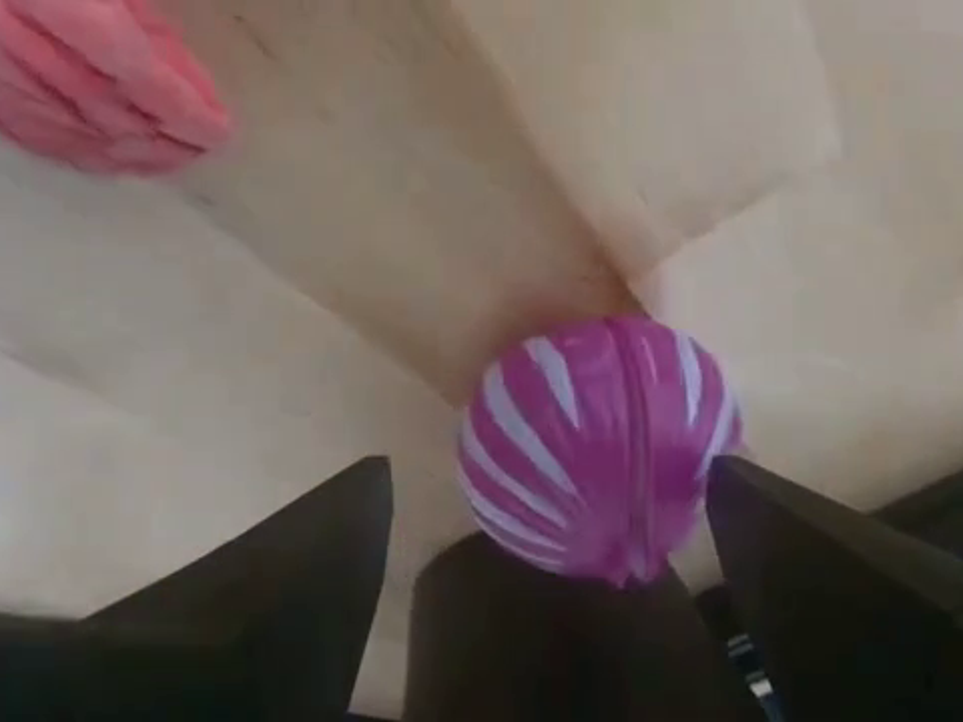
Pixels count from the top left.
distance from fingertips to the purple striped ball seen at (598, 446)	0.4 in.
